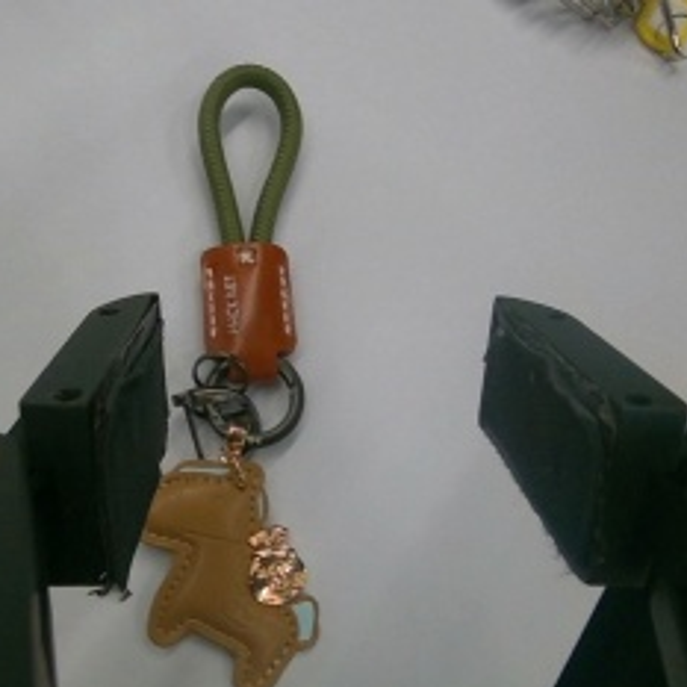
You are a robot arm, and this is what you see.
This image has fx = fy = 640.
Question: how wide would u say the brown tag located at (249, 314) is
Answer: 0.9 inches.

